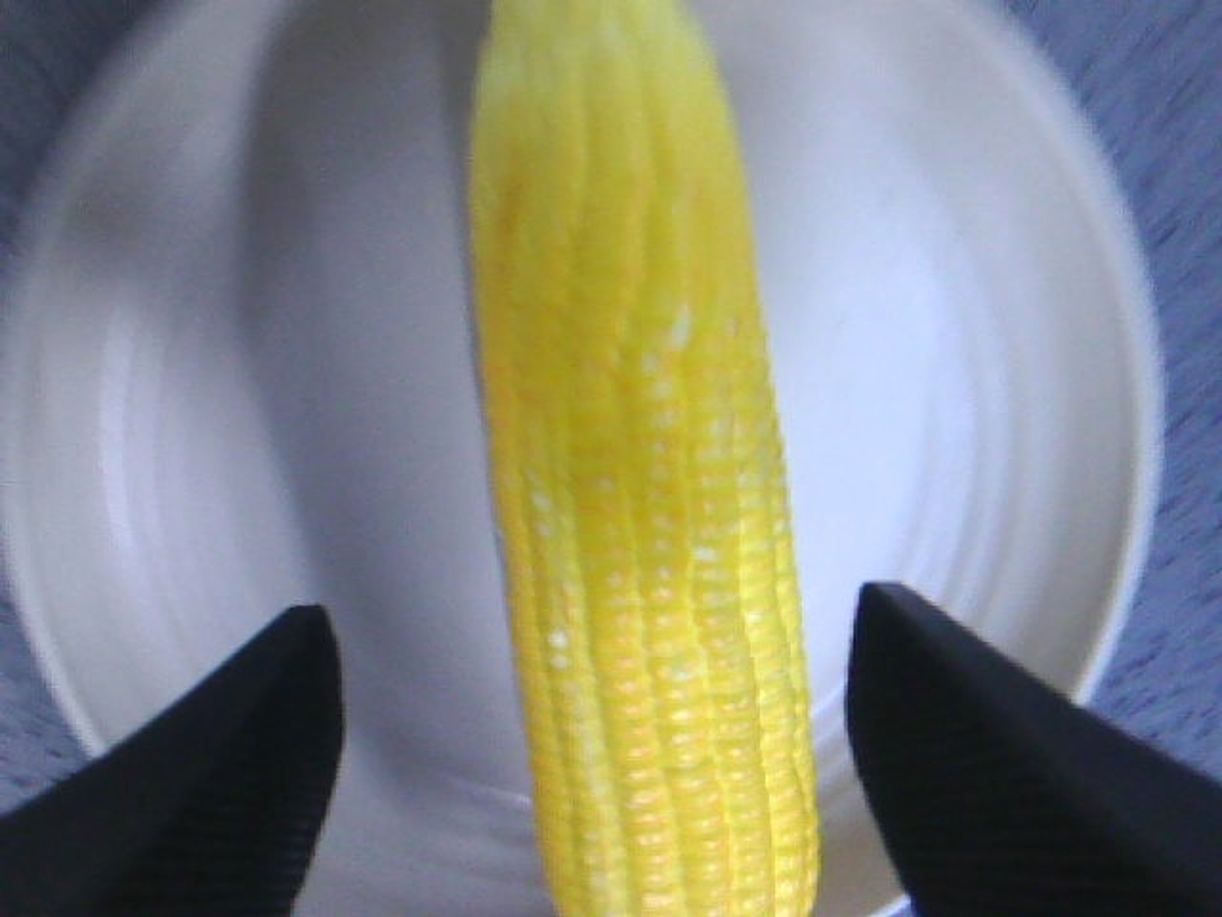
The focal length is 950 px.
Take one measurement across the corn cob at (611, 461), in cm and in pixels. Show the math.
True size ≈ 4.5 cm
Edges: (494, 474), (779, 444)
Apparent size = √((779 − 494)² + (474 − 444)²) = 287 px
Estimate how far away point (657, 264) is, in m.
0.127
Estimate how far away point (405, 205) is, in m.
0.173
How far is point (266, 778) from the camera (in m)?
0.092
